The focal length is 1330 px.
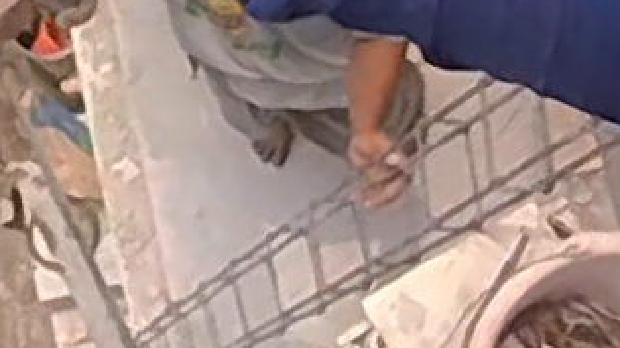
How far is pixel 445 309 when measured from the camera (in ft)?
5.04

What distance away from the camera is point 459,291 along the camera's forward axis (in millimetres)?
1540

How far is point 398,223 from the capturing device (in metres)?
1.79

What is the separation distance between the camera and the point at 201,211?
2757 millimetres

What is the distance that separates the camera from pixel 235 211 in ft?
9.01

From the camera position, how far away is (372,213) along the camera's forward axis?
1.82 metres

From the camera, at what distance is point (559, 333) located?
1506 mm

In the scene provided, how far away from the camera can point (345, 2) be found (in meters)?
0.44

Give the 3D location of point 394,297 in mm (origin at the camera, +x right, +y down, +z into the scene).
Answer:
(99, 144, 1550)

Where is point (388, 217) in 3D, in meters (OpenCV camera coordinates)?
(0.106, 0.058, 1.796)

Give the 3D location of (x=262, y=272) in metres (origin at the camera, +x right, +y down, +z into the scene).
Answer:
(-0.078, 0.163, 2.209)

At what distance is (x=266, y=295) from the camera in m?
2.25
